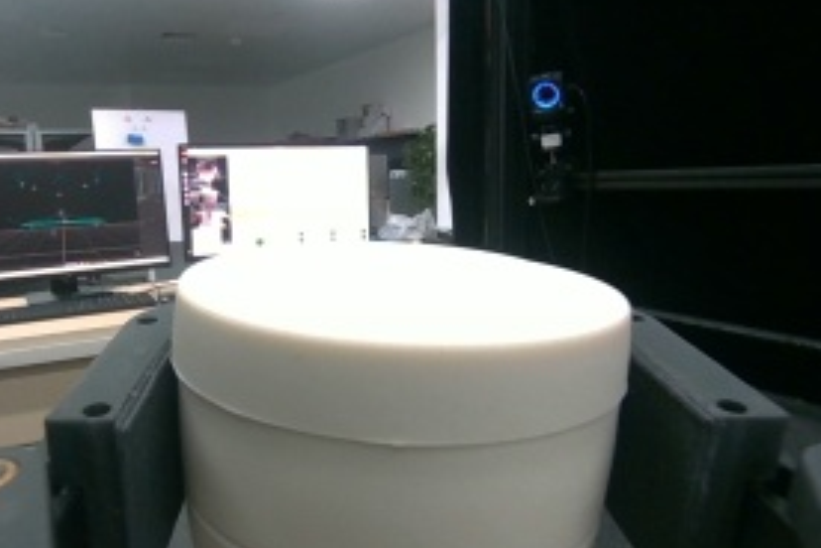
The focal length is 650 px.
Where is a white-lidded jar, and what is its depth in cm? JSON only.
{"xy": [397, 415], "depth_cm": 6.4}
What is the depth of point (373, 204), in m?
1.98
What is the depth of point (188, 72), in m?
5.82
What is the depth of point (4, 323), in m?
1.46
